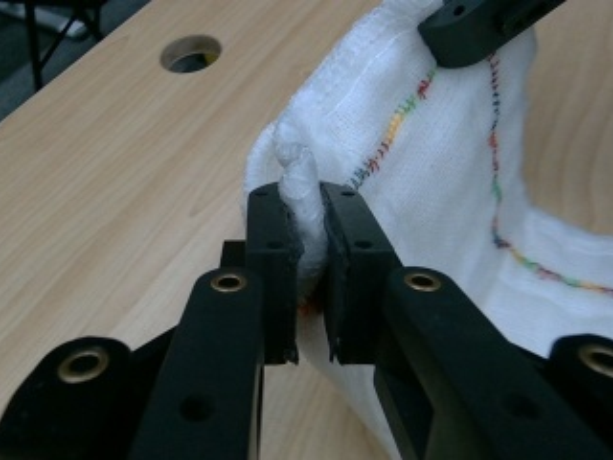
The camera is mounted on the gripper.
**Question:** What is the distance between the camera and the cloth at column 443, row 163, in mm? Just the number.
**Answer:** 149

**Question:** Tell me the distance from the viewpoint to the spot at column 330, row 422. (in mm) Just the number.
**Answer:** 176

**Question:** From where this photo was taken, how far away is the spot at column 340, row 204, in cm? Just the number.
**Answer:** 9.6

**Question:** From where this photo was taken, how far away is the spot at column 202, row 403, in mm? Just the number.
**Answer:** 52

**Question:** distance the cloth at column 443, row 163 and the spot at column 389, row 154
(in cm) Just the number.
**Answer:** 3.8

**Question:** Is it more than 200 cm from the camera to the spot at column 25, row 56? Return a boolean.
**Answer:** false

